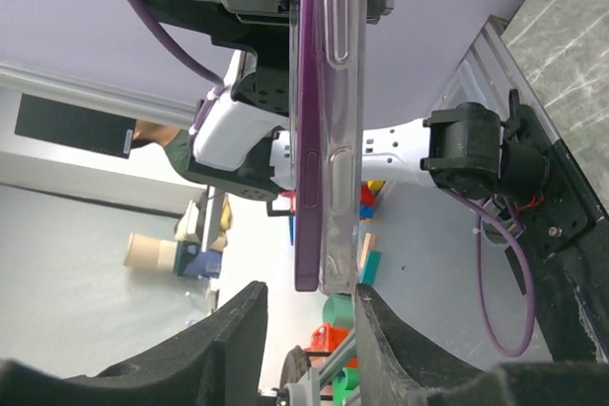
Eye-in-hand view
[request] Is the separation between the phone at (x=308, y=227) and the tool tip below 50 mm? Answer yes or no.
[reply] Yes
